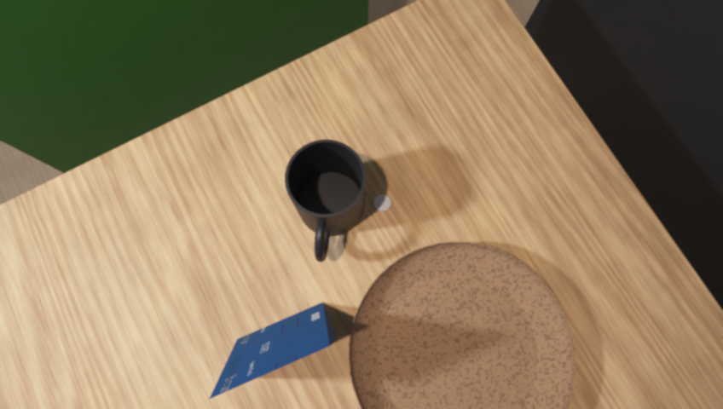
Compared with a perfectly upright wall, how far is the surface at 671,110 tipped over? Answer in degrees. 0
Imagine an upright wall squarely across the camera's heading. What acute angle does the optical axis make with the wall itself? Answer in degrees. 13
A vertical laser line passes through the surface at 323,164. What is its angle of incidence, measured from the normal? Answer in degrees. 90
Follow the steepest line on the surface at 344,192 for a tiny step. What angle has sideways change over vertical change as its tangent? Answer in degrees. 90
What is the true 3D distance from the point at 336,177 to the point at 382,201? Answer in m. 0.061
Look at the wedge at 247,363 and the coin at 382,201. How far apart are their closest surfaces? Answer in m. 0.122
